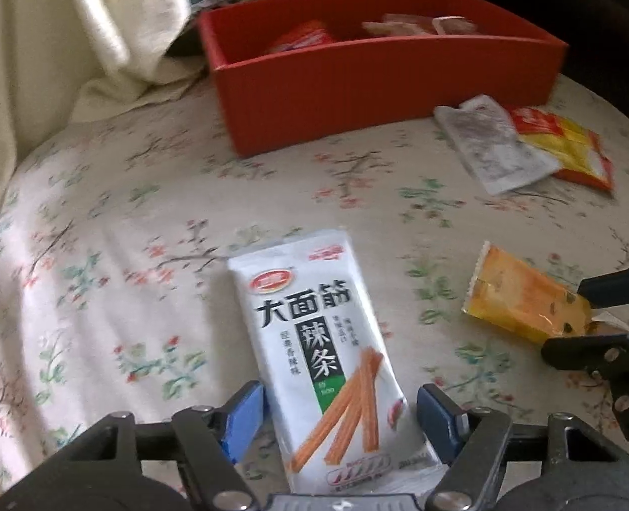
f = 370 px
Which is nearest the camera out of the spot at pixel (581,173) and the spot at pixel (297,278)?
Answer:
the spot at pixel (297,278)
Please compare the spot at pixel (550,324) and the spot at pixel (596,111) and say which is nearer to the camera.
Answer:
the spot at pixel (550,324)
Okay, the spot at pixel (339,25) versus the spot at pixel (596,320): which one's closer to the camera?
Answer:
the spot at pixel (596,320)
Camera distance of the spot at pixel (363,250)?
Answer:
~195 mm
Quick check: how far is the spot at pixel (596,111) from the spot at pixel (596,320)?
Answer:
~267 mm
Calculate the distance from the spot at pixel (581,173) to the spot at pixel (550,324).
Answer:
~137 mm
